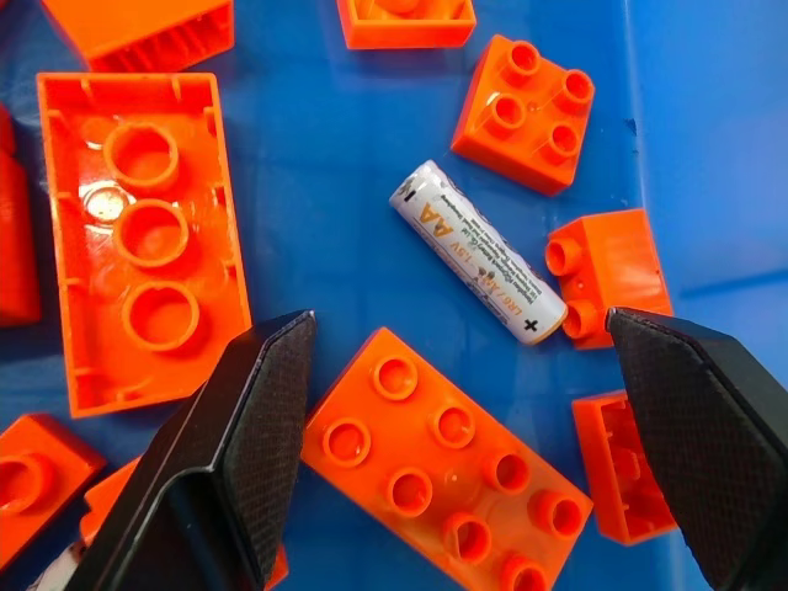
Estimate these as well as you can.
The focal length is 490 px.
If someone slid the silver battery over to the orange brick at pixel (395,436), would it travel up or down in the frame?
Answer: Down.
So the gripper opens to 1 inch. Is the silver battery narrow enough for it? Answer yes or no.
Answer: Yes.
